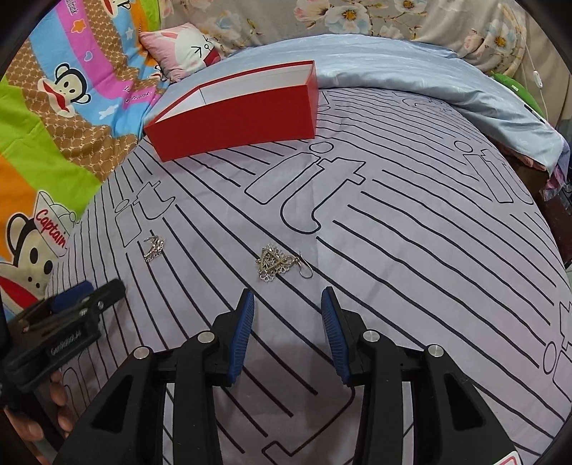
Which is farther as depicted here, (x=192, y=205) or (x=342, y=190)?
(x=192, y=205)

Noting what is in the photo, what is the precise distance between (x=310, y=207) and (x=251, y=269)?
6.4 cm

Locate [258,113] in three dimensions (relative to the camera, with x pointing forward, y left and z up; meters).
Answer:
(0.209, 0.031, 0.136)

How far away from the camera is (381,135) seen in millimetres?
211

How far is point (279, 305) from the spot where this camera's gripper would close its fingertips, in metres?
0.006

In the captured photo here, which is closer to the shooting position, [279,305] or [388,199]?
[279,305]

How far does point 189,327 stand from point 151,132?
0.259 meters

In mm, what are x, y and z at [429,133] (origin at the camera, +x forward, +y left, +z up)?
(204, -171, 129)

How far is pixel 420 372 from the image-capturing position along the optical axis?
0.061 metres

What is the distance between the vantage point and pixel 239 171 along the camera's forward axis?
0.214 metres

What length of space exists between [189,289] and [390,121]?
11.27 inches

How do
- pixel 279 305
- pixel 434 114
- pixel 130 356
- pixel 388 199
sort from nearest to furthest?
pixel 130 356
pixel 279 305
pixel 388 199
pixel 434 114

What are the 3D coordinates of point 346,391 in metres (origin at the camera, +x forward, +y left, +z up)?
(0.093, -0.031, -0.078)

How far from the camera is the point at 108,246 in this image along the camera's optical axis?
19.6 centimetres

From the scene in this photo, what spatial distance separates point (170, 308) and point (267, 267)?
79mm

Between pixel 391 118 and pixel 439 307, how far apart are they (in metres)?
0.239

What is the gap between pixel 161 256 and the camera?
0.561 ft

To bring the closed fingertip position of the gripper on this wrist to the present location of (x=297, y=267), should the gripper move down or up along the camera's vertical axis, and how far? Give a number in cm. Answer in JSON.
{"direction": "up", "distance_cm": 2.0}

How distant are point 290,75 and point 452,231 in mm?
347

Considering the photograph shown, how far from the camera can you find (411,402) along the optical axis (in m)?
0.079

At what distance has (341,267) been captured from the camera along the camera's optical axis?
135mm

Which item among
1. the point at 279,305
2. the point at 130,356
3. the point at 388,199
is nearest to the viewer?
the point at 130,356

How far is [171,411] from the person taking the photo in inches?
3.70

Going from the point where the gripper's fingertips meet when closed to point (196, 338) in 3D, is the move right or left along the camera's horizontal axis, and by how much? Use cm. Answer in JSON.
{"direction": "left", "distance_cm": 3.6}

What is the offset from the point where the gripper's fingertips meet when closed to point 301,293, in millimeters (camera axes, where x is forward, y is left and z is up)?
(2, -7, 5)

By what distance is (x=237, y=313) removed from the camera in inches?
3.79
